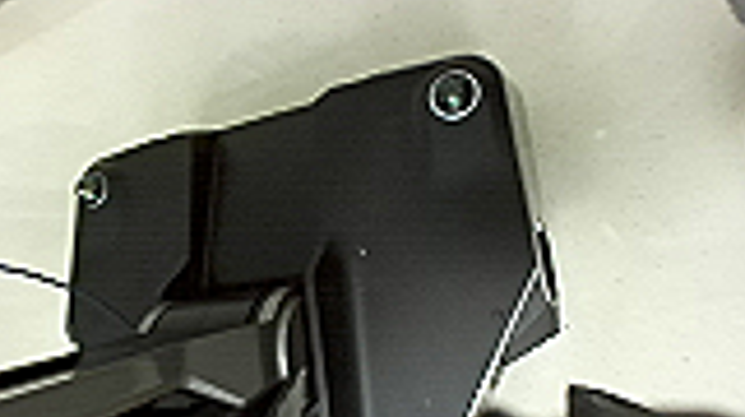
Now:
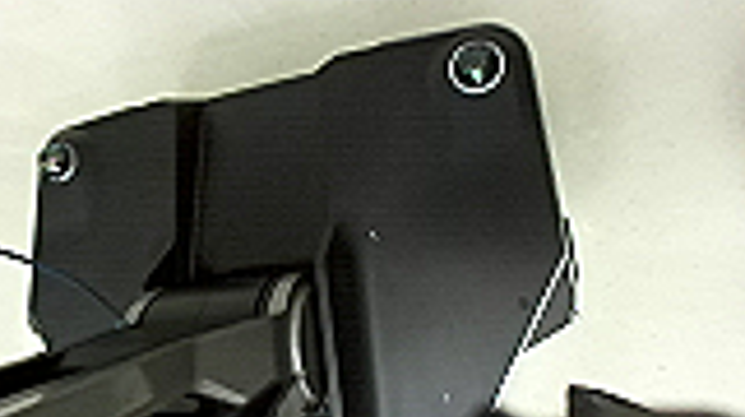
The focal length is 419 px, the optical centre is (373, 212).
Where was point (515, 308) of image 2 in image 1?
[491, 319]
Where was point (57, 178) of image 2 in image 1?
[92, 205]
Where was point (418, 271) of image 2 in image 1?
[402, 283]
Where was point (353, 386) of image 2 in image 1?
[342, 391]
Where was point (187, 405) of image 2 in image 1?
[180, 400]
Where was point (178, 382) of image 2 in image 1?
[174, 377]
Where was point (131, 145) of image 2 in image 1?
[153, 174]
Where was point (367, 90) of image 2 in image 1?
[357, 119]
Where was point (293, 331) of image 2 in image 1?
[280, 337]
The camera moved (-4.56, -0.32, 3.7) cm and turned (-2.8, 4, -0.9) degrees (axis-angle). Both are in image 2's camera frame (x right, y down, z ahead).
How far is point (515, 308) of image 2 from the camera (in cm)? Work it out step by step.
In image 1: (491, 319)
Lens distortion: small
With the camera's turn undone = (491, 319) rotated by (2.8, -4, 0.9) degrees = (457, 297)
Parallax in x = 457 - 515 = -58 px
Pixels from centre = 457 - 373 = 84 px
Depth = (focal length · move right - pixels from centre · move ahead) / parallax = (419 · (-4.56) - 84 · 3.7) / (-58) = (-1910.64 - 310.8) / (-58) = -2221.44 / (-58) = 38.3 cm
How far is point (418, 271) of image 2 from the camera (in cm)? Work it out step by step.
In image 1: (402, 283)
Lens distortion: small
With the camera's turn undone = (402, 283) rotated by (2.8, -4, 0.9) degrees = (372, 262)
Parallax in x = 372 - 418 = -46 px
Pixels from centre = 372 - 373 = -1 px
Depth = (focal length · move right - pixels from centre · move ahead) / parallax = (419 · (-4.56) - (-1) · 3.7) / (-46) = (-1910.64 - (-3.7)) / (-46) = -1906.94 / (-46) = 41.5 cm
